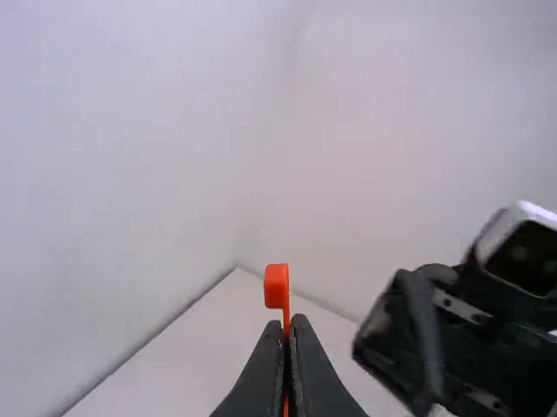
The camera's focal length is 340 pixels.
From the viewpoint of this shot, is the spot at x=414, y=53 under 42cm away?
Nope
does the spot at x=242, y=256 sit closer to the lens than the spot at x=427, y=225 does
Nope
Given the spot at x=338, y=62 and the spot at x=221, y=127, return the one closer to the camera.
the spot at x=221, y=127
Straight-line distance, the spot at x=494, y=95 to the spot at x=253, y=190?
It comes to 64.9cm.
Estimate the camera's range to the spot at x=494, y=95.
The camera is 76.0cm from the spot at x=494, y=95.
